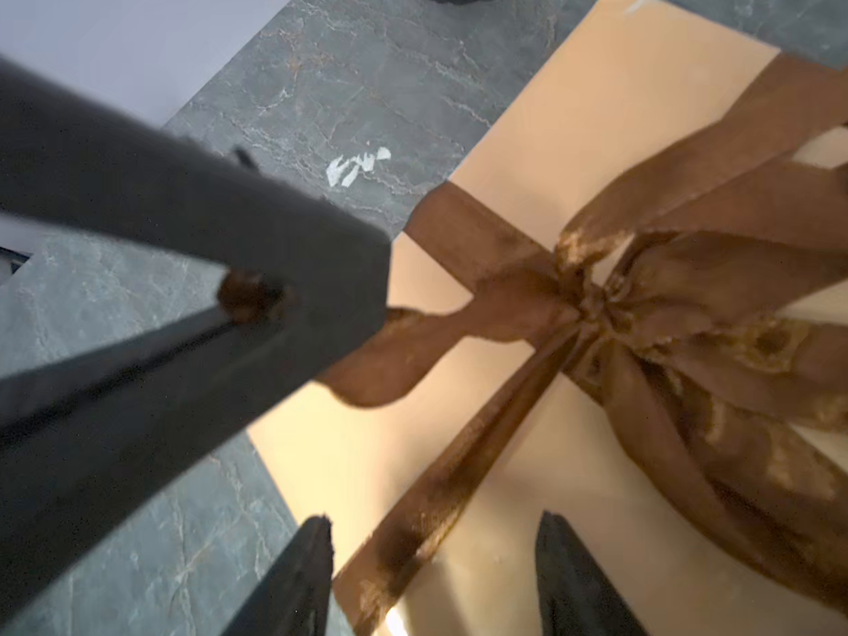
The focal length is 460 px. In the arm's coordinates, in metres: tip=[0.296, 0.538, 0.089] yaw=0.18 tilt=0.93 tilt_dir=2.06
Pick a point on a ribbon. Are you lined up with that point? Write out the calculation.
Ribbon: at (410, 524)
Going straight down, the gripper lands at: (444, 543)
Error right in the picture ≈ -0.008 m
Error up in the picture ≈ 0.004 m
Picture right, in the arm's axes = (cos(yaw), sin(yaw)) = (cos(0.18), sin(0.18)) = (0.984, 0.179)
Picture up, in the arm's axes = (-sin(yaw), cos(yaw)) = (-0.179, 0.984)
Move = error right · picture right + error up · picture up = -0.008 · (0.984, 0.179) + 0.004 · (-0.179, 0.984) = (-0.009, 0.003) m
New position = tip + move = (0.296, 0.538) + (-0.009, 0.003) = (0.287, 0.541) m
Length of the move = √((-0.009)² + 0.003²) = 0.009 m
Lined up (within 0.02 m)? 0.009 < 0.02, so yes
